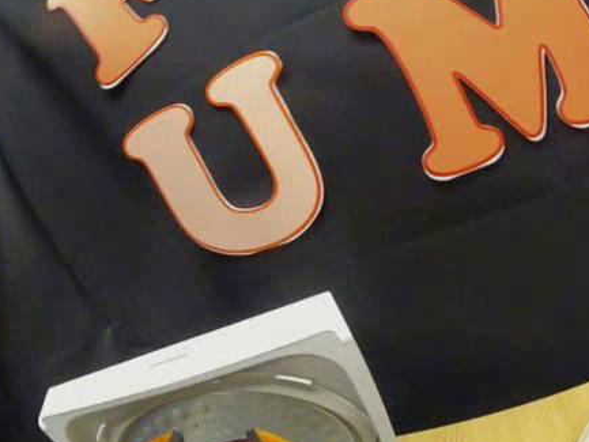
Give me the depth of pixel (x=78, y=310). -> Roughly 80.9 cm.
How far apart, point to point, are pixel (x=219, y=147) and pixel (x=185, y=131)? -> Estimated: 7.0 cm.
From the camera, how far is pixel (x=0, y=320)? -> Its depth is about 64.5 cm.
Guess how far pixel (x=385, y=234) is from the lens. -> Its depth is about 65.9 cm.
Depth check: which is nearer the camera, pixel (x=513, y=170) or pixel (x=93, y=342)? -> pixel (x=513, y=170)
